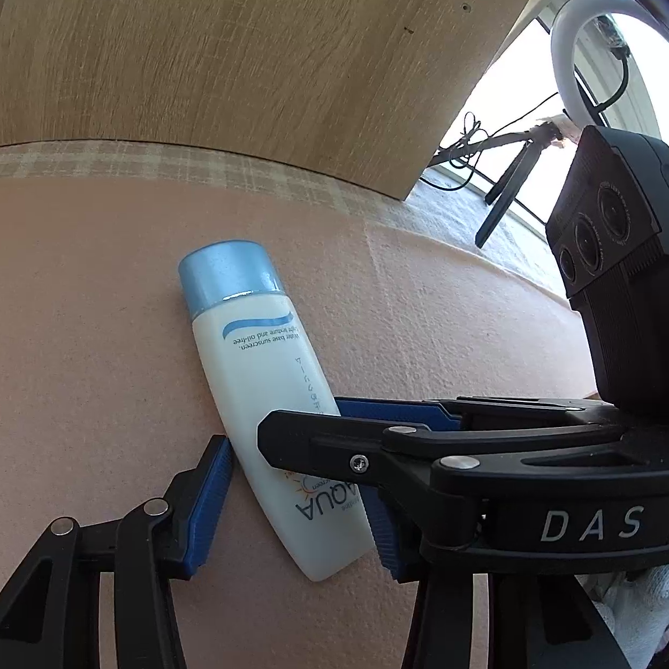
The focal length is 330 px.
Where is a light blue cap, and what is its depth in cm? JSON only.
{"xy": [227, 276], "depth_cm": 12.9}
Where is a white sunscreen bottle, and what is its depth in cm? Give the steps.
Location: (254, 378)
Edges: (224, 429), (329, 387)
Size in the image = sqrt((329 - 224)^2 + (429 - 387)^2) = 113 px
Real size ≈ 4.4 cm
Distance from the camera = focal length * real size / size in the image = 330 * 4.4 / 113 = 12.8 cm
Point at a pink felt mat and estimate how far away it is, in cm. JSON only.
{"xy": [24, 341], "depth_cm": 10.9}
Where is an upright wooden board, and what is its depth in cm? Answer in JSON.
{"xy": [184, 89], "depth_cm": 16.2}
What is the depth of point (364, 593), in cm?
12.2
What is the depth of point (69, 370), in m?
0.12
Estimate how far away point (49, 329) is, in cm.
11.6
